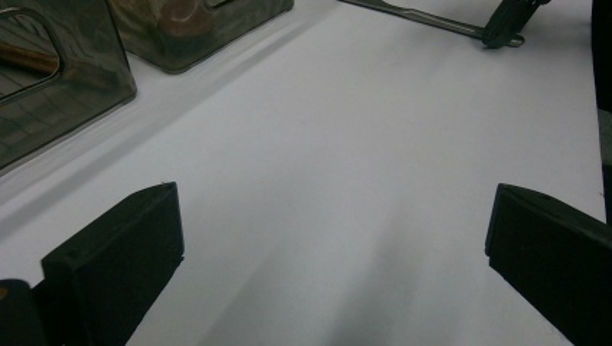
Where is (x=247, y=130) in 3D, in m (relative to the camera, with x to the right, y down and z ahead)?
(-0.034, -0.025, 0.182)

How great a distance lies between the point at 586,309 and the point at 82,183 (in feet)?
0.606

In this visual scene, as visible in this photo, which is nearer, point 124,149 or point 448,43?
point 124,149

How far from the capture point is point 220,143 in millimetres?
174

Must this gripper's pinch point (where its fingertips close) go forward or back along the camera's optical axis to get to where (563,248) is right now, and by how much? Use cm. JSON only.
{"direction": "back", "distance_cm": 4.8}

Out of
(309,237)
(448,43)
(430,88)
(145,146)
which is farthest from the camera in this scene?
(448,43)

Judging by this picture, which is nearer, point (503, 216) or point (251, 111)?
point (503, 216)

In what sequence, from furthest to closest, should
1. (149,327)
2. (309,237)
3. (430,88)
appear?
(430,88)
(309,237)
(149,327)

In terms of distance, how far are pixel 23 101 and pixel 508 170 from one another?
254 mm

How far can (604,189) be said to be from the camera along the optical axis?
0.610ft

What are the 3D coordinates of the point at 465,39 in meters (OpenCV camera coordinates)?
(0.147, -0.123, 0.287)

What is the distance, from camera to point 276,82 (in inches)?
8.42

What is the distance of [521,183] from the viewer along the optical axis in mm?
181

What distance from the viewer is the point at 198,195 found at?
0.151 metres

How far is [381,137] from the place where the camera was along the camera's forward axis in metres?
0.191

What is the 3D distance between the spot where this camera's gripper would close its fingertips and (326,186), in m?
0.050

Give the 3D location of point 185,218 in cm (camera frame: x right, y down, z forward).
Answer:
(-5.5, 2.1, 14.2)

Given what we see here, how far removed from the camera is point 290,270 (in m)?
0.133

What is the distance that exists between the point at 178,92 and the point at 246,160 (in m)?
0.071

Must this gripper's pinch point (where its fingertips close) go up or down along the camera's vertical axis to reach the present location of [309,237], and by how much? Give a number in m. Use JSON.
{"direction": "down", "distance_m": 0.022}

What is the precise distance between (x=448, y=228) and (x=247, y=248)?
98mm

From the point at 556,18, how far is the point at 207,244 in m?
0.434

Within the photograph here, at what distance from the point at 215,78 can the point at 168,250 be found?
6.25 inches

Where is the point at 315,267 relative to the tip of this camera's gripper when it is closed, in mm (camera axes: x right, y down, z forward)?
(-6, 33, 22)

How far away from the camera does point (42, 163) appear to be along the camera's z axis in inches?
5.99

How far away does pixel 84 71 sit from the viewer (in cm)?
15.5

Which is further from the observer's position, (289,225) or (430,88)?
(430,88)
